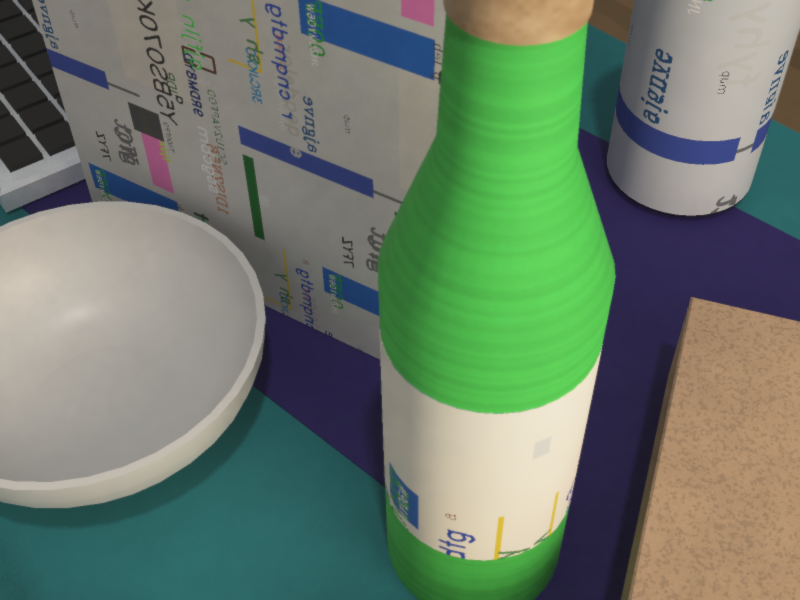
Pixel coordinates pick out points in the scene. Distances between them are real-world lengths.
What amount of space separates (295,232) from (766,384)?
0.575ft

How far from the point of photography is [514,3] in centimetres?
20.0

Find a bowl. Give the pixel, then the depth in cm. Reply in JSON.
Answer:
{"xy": [118, 349], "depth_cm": 42.9}

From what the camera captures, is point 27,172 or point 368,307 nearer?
point 368,307

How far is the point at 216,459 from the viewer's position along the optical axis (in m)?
0.400

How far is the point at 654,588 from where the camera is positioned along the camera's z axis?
312 mm

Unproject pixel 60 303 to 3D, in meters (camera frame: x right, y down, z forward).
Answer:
(-0.137, 0.001, 0.434)

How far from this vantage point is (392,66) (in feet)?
1.048

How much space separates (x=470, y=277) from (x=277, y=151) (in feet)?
0.494

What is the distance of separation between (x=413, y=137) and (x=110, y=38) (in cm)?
12.6

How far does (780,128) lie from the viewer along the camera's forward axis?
525mm

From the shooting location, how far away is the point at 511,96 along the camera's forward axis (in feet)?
0.710

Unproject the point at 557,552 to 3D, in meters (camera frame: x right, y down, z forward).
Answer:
(0.052, 0.083, 0.355)

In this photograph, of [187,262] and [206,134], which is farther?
[187,262]

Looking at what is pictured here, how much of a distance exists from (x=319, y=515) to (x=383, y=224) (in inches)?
4.17

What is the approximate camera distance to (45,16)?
1.302 feet

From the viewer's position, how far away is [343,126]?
349mm

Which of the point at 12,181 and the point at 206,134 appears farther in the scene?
the point at 12,181
